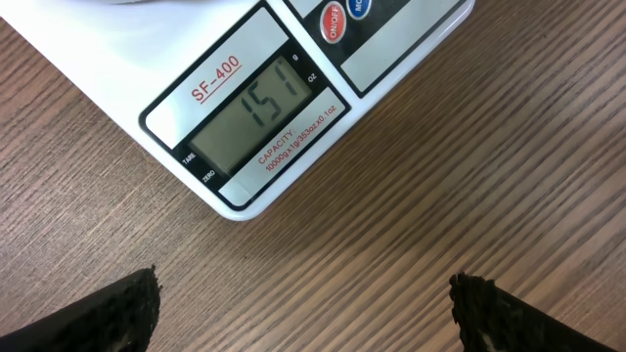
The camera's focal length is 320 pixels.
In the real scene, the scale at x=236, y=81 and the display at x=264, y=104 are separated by 1.4 cm, point to point.
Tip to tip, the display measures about 5.1 cm.
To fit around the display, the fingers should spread 2.0 cm.
